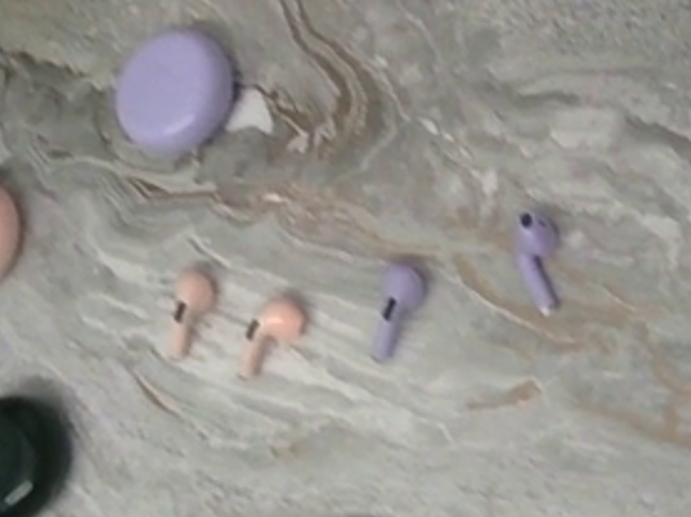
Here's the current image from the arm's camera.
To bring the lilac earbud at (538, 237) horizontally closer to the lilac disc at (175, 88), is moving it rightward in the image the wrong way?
Yes

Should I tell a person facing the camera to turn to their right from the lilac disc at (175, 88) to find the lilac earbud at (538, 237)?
No

